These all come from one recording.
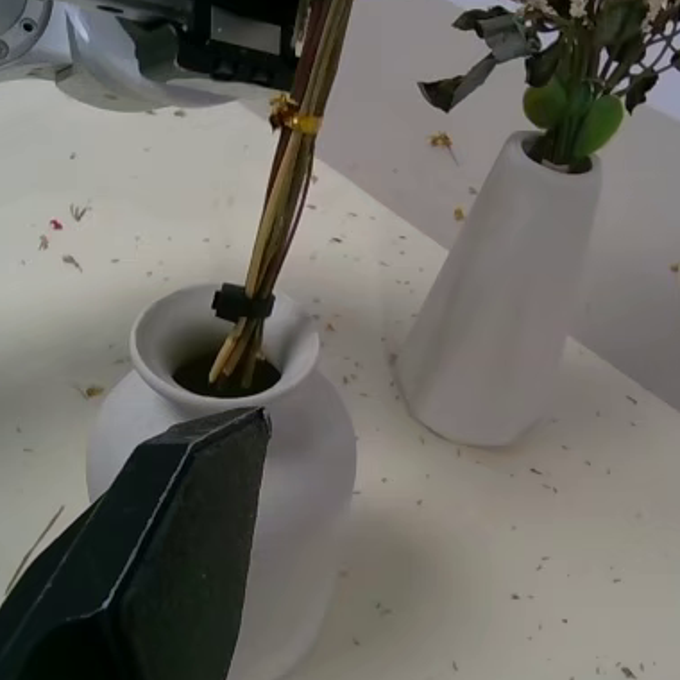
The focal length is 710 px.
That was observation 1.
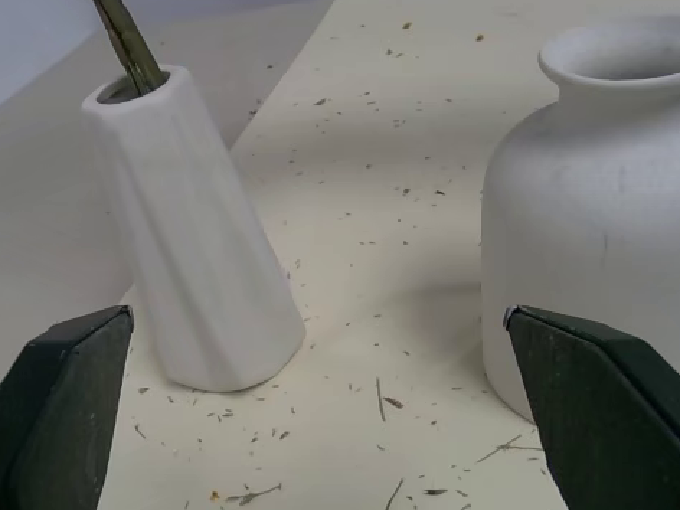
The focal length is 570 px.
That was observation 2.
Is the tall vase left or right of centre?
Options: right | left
left
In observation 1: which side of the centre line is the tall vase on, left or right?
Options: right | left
right
